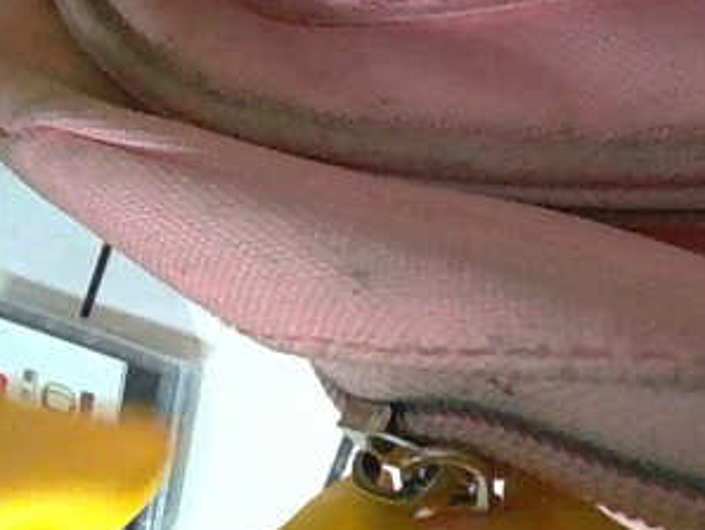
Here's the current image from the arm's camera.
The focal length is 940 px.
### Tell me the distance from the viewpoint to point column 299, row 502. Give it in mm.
roughly 249 mm

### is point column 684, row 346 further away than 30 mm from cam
yes

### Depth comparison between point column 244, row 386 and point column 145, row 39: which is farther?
point column 244, row 386

